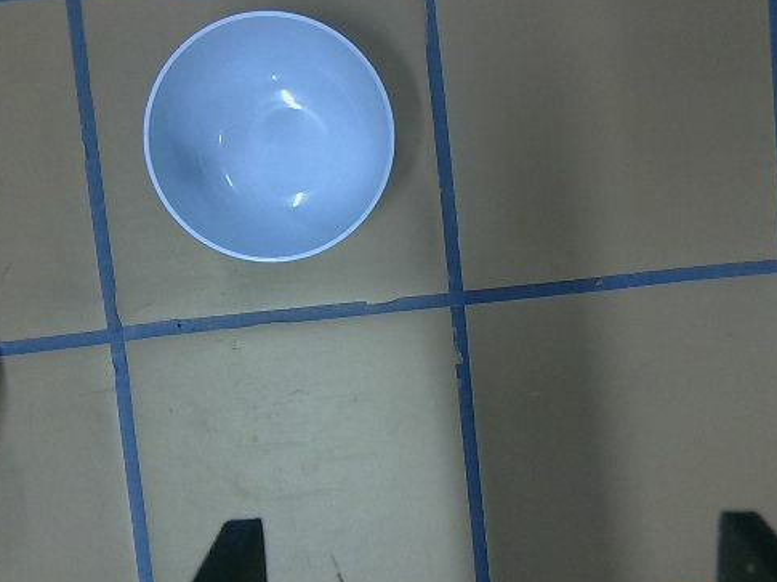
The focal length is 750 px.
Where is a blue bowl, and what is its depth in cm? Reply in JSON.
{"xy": [269, 141], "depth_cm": 50.9}
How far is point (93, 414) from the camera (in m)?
0.53
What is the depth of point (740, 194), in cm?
52.6
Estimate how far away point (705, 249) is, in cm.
53.1
